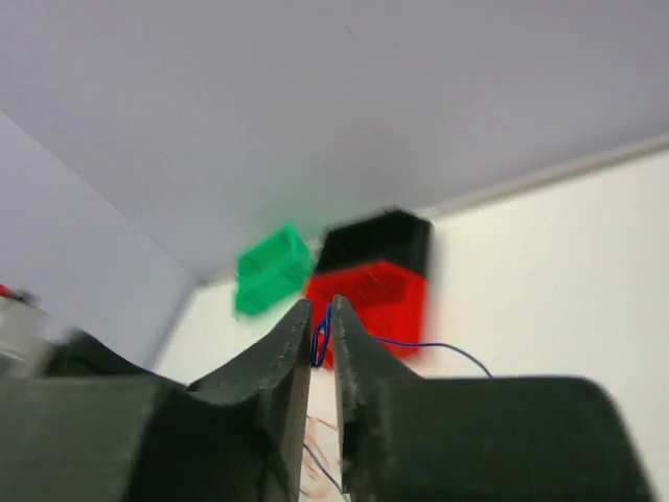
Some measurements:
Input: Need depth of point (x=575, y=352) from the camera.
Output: Roughly 45.2 centimeters from the viewpoint.
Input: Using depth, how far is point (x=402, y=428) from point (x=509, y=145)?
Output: That's roughly 67.6 centimeters.
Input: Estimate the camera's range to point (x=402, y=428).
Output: Depth: 3.2 centimeters.
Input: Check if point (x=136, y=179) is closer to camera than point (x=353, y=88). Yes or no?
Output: no
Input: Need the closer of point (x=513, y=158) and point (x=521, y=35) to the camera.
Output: Point (x=521, y=35), it seems.
